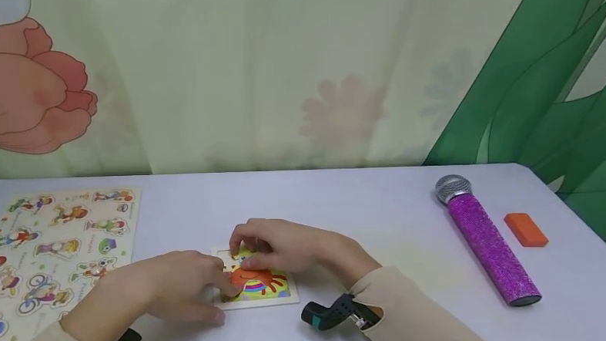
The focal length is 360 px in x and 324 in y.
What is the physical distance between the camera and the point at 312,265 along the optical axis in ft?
1.411

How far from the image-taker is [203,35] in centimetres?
52.0

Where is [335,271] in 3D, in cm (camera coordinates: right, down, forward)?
(3.7, 12.9, 41.8)

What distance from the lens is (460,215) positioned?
0.589m

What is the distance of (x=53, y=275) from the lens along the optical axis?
1.406 feet

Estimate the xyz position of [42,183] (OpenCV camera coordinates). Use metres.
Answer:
(-0.462, 0.022, 0.575)

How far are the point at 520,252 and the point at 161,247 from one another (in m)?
0.520

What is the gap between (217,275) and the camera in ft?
1.313

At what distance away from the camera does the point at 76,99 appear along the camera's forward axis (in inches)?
21.37

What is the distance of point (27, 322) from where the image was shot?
37.2cm

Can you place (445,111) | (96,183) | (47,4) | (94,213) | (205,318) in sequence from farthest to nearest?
(445,111), (96,183), (94,213), (47,4), (205,318)

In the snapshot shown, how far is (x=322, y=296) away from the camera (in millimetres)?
464

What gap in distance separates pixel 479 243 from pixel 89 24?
2.093 feet

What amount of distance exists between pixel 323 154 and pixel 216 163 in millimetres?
203

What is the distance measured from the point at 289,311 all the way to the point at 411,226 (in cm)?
25.9

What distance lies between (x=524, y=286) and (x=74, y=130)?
705mm

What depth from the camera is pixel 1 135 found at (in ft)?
1.690

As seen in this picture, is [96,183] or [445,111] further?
[445,111]

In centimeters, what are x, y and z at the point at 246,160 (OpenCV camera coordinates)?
(-10.6, -2.1, 68.1)

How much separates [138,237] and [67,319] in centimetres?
23.1

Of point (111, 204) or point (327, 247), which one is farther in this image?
point (111, 204)

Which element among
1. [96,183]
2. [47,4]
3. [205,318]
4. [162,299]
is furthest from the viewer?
[96,183]

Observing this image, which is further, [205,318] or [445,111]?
[445,111]
